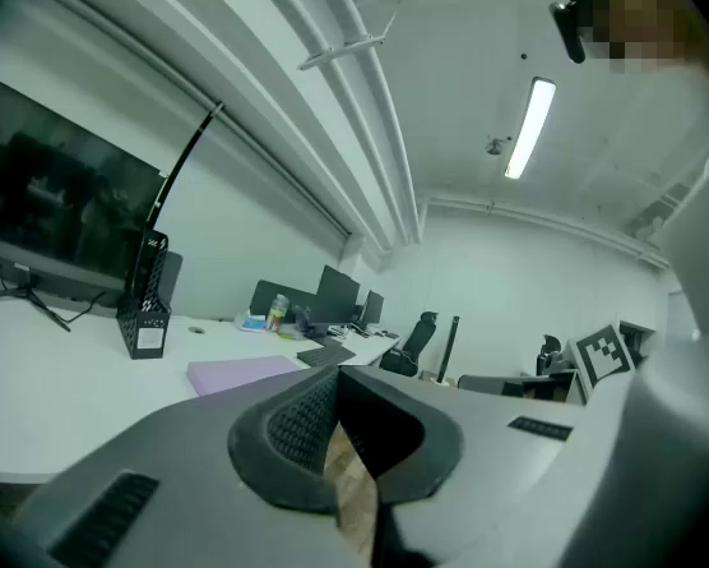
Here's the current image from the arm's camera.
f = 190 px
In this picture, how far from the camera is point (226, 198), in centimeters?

87.1 cm.

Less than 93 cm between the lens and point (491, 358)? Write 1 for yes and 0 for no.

0

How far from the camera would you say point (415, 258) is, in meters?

2.838 m.

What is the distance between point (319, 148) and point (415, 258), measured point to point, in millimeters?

2121 mm.

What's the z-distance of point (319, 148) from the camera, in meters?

1.150 m.

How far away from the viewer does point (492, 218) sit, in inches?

99.7 in.

